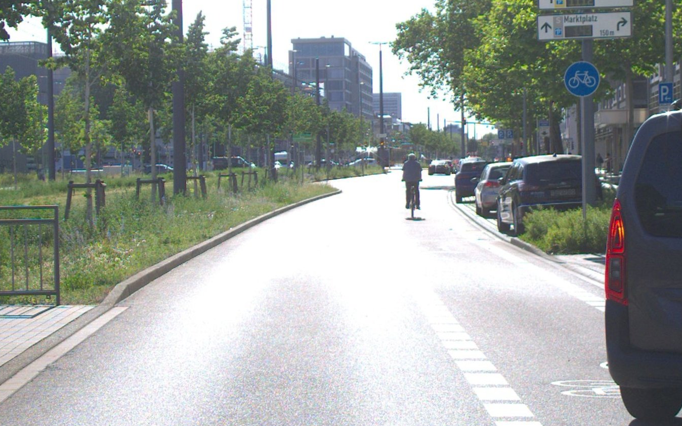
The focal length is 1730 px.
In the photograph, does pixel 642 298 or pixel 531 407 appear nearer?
pixel 642 298

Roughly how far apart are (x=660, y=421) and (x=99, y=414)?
315 cm

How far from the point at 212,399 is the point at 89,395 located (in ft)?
2.51

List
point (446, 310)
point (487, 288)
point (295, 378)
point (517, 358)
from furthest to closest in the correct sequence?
point (487, 288) → point (446, 310) → point (517, 358) → point (295, 378)

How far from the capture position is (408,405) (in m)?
10.4

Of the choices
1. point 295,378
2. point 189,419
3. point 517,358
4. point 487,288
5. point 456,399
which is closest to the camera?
point 189,419

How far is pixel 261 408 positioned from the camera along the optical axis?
10361 mm

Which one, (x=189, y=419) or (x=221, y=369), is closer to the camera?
(x=189, y=419)

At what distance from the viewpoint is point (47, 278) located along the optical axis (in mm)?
18993

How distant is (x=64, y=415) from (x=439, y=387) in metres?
2.62

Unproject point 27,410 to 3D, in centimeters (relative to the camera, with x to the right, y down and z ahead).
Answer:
(-181, 113, 999)

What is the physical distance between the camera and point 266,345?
13.5 meters

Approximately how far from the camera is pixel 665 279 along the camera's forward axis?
9.14 metres

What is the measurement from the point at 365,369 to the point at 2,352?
9.02 feet

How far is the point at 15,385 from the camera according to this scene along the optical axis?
11.1 metres

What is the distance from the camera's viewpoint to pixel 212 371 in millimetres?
11927

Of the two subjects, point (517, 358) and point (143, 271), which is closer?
point (517, 358)

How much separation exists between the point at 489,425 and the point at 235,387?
2100mm

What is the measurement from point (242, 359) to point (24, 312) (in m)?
3.94

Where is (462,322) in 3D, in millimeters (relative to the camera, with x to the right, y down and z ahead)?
(1088, 977, 15576)

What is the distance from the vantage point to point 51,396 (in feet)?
34.9

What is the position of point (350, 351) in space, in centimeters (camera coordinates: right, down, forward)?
(8, 105, 1322)

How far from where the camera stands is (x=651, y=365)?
904 centimetres
